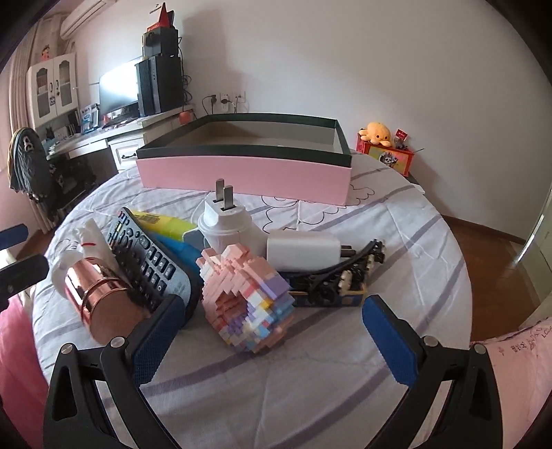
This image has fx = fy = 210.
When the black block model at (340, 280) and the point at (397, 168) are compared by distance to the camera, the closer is the black block model at (340, 280).
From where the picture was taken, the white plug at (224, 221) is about 5.1 in away.
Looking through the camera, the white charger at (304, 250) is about 5.5 in away.
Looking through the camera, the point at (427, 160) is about 44.9 in away.
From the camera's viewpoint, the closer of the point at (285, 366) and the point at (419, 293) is the point at (285, 366).
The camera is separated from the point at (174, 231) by 6.7 in.
